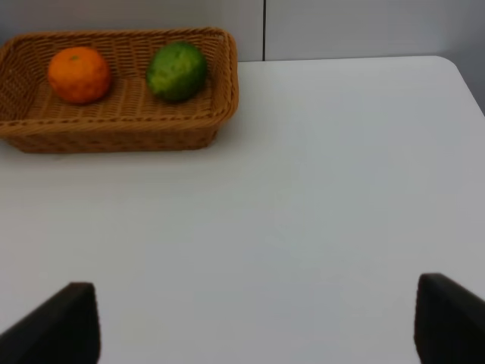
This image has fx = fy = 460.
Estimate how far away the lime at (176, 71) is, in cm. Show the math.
Actual size: about 7.7 cm
Edge pixels: (166, 98), (189, 43)
Apparent size = sqrt((189 - 166)^2 + (98 - 43)^2) = 60 px
Depth = focal length * actual size / apparent size = 460 * 7.7 / 60 = 59.0 cm
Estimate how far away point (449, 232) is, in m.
0.463
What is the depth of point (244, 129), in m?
0.582
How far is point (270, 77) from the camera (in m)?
0.664
